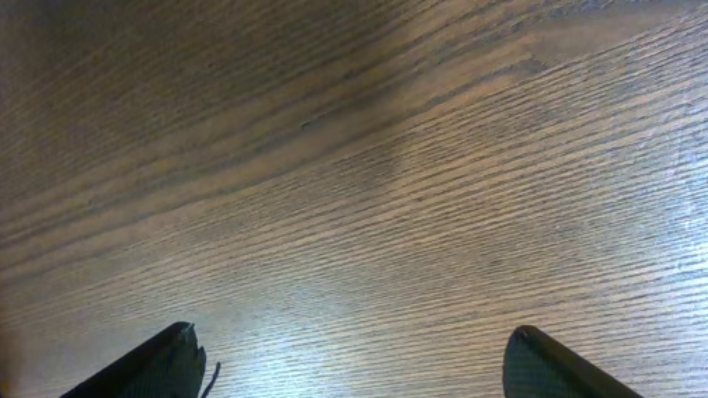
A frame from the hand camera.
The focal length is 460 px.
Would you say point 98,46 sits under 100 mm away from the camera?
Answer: no
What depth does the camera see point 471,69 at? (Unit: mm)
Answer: 130 mm
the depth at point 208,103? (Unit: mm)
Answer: 161 mm
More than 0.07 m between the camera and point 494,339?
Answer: yes
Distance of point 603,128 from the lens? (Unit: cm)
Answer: 12.5 cm
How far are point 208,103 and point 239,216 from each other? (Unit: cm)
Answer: 4.5 cm
